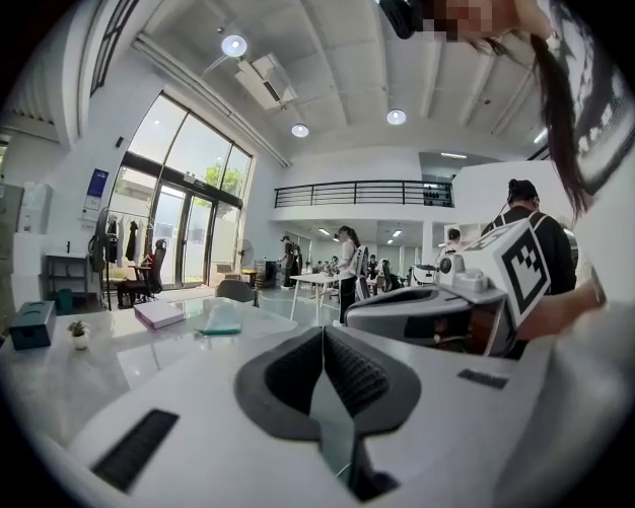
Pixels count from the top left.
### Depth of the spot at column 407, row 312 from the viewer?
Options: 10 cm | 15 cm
10 cm

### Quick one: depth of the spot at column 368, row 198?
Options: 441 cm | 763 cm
441 cm

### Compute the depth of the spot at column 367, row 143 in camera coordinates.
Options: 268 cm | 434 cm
434 cm

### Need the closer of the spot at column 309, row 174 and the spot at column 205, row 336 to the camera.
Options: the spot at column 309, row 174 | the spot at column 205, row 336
the spot at column 205, row 336

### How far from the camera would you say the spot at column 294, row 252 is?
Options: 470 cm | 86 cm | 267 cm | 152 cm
470 cm

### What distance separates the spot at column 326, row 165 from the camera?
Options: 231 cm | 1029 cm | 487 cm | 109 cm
487 cm

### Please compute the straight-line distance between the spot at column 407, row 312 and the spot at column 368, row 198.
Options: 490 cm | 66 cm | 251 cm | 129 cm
490 cm

